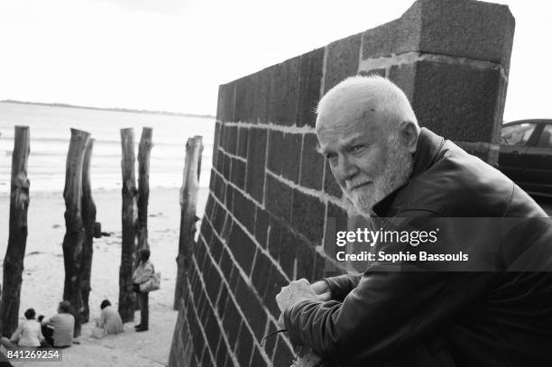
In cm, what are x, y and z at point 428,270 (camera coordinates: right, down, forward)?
(35, 20, 132)

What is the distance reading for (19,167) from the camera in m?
11.2

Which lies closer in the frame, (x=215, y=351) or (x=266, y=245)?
(x=266, y=245)

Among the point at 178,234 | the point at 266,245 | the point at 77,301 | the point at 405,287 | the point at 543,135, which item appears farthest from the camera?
the point at 178,234

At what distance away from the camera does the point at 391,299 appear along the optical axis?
1.33 metres

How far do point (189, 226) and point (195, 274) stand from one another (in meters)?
5.61

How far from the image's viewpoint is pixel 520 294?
1365mm

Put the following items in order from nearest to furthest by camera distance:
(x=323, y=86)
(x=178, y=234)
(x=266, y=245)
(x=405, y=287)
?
(x=405, y=287) → (x=323, y=86) → (x=266, y=245) → (x=178, y=234)

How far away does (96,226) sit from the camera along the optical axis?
11805mm

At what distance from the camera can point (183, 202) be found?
12.4m

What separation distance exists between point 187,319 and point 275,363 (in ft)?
11.8

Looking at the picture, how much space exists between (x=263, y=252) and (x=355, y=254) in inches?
57.3

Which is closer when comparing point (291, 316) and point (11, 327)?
point (291, 316)

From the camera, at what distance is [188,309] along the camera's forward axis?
6.54 meters

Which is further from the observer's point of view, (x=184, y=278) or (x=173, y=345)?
(x=184, y=278)

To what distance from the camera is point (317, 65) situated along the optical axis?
3062mm

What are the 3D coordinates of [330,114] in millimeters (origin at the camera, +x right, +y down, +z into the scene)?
(153, -195, 1621)

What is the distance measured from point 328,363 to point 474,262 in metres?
0.52

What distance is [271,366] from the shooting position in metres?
3.07

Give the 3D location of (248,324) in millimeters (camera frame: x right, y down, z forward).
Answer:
(-177, 906, 3725)

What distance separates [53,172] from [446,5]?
1367 inches

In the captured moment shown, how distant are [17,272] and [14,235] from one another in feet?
2.34

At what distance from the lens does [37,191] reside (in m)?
27.0
